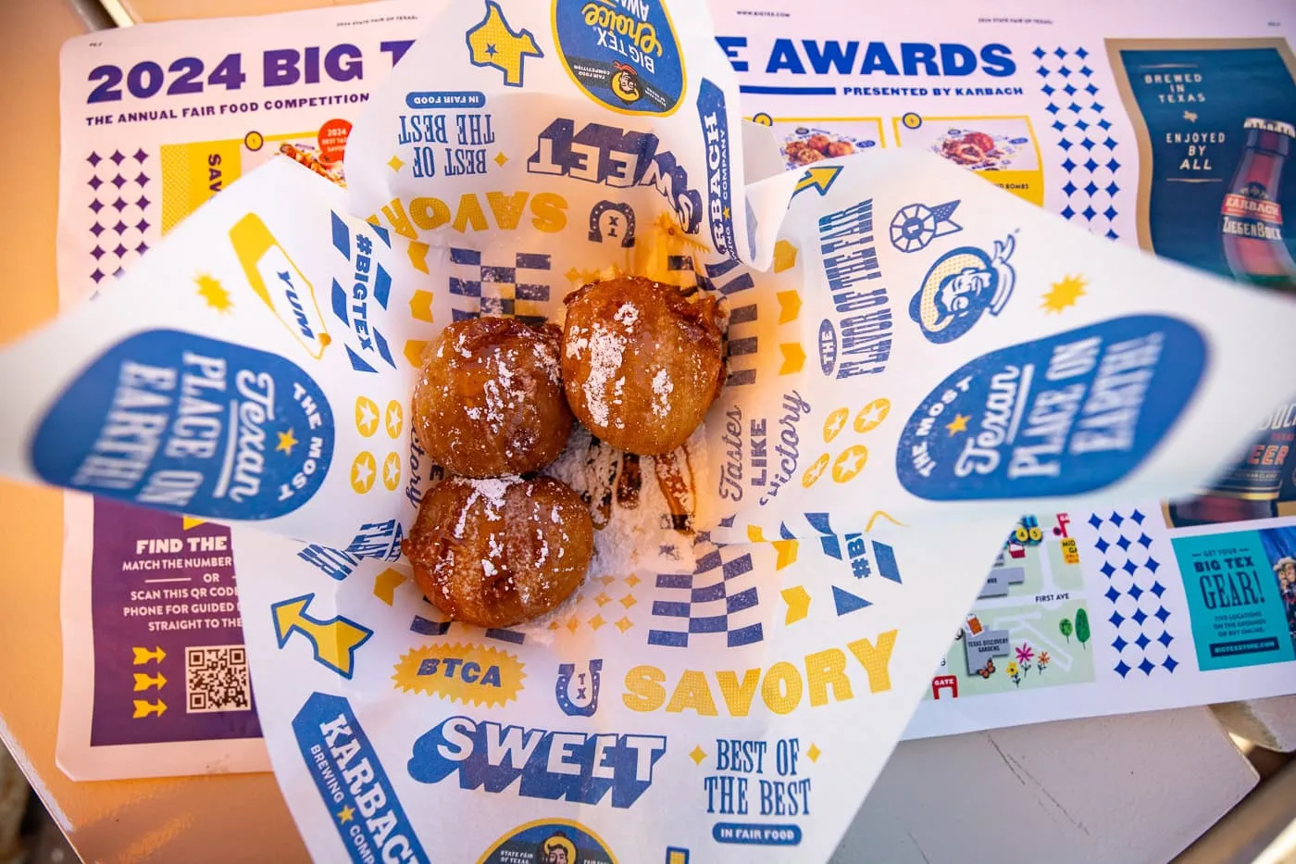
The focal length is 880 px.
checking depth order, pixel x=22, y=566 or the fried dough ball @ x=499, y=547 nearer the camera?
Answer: fried dough ball @ x=499, y=547
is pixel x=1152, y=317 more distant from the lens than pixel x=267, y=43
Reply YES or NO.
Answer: NO
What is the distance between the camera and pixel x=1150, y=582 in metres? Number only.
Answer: 0.274
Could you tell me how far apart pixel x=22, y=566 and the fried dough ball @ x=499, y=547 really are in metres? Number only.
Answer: 0.159
